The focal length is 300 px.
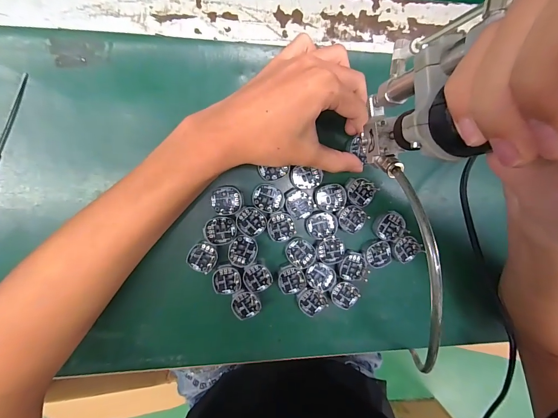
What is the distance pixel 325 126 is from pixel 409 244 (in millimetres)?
141

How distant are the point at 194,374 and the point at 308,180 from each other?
1.283ft

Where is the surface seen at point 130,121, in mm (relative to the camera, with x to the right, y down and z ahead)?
(-125, -74, 254)

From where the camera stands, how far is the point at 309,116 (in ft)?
0.71

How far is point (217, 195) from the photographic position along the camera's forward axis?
0.26 m

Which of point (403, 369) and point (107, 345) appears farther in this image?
point (403, 369)

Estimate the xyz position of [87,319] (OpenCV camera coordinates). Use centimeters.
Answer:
(-14.7, 8.5, 23.2)

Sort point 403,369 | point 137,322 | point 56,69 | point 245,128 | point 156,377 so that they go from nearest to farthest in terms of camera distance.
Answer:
1. point 245,128
2. point 56,69
3. point 137,322
4. point 156,377
5. point 403,369

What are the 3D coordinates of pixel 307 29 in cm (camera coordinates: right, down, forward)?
(2.5, -15.9, 26.3)

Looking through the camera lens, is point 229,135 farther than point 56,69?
No

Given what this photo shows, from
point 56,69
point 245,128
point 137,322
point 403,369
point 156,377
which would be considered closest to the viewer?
point 245,128

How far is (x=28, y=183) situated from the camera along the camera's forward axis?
9.93 inches

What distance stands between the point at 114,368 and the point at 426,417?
1.28m

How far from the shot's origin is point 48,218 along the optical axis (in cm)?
25.7

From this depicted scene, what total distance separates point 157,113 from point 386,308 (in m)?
0.28

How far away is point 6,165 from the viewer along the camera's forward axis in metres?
0.25

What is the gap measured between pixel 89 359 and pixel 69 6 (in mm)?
299

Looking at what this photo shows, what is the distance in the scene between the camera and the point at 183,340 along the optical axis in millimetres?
282

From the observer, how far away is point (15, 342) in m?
0.20

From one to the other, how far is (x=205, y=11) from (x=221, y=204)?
0.533ft

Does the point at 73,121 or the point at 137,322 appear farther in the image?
the point at 137,322

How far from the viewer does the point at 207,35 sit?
0.833ft

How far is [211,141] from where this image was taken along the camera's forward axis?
214 mm
